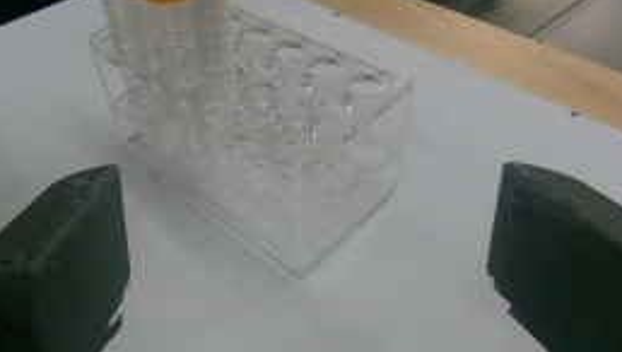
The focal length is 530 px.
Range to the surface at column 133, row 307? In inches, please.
9.4in
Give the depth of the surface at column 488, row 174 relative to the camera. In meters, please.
0.308m
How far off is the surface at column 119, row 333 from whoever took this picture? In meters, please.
0.229m
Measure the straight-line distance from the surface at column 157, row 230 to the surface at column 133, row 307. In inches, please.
1.9in
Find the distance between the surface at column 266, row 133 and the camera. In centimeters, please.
22.5cm
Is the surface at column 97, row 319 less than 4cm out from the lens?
no
